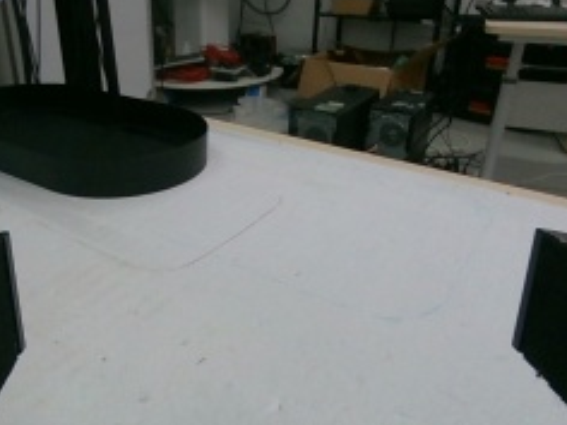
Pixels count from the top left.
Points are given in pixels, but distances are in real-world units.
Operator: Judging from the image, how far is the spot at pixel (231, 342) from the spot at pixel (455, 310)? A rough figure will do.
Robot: distance from the spot at pixel (231, 342) to the spot at pixel (455, 310) is roughly 5 in
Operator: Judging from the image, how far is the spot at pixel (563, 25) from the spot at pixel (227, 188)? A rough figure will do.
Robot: distance from the spot at pixel (563, 25) to the spot at pixel (227, 188) is roughly 48 in
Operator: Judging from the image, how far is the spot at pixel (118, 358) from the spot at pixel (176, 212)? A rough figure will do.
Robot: distance from the spot at pixel (118, 358) to the spot at pixel (176, 212) is roughly 6 in
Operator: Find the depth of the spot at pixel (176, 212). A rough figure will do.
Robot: The spot at pixel (176, 212) appears at a camera distance of 15 in.
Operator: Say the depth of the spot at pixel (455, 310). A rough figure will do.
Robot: From where the picture was taken, the spot at pixel (455, 310) is about 11 in away.
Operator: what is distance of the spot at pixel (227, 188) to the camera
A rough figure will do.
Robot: The photo places the spot at pixel (227, 188) at a depth of 16 in.
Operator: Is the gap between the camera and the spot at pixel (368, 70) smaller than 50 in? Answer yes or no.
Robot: no
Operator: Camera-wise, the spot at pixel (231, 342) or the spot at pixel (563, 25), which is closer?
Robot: Of the spot at pixel (231, 342) and the spot at pixel (563, 25), the shallower in depth is the spot at pixel (231, 342).
